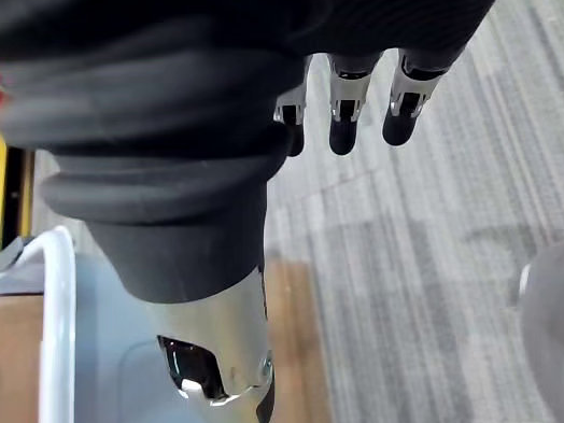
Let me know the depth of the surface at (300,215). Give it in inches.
30.3 inches.

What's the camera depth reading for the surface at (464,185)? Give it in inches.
21.8 inches.

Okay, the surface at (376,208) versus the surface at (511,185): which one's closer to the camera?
The surface at (511,185).

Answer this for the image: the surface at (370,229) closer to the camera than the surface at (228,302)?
No.

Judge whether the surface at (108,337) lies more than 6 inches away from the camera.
Yes.

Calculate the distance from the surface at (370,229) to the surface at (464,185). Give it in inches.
7.3 inches.

